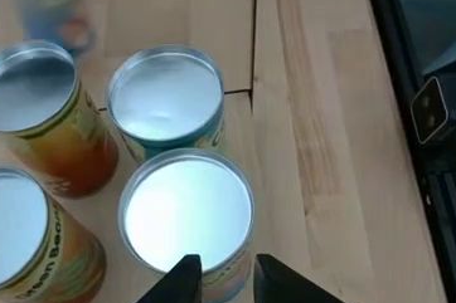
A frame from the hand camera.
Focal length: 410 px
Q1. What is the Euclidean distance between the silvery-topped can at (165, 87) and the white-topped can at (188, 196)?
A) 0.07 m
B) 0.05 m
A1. A

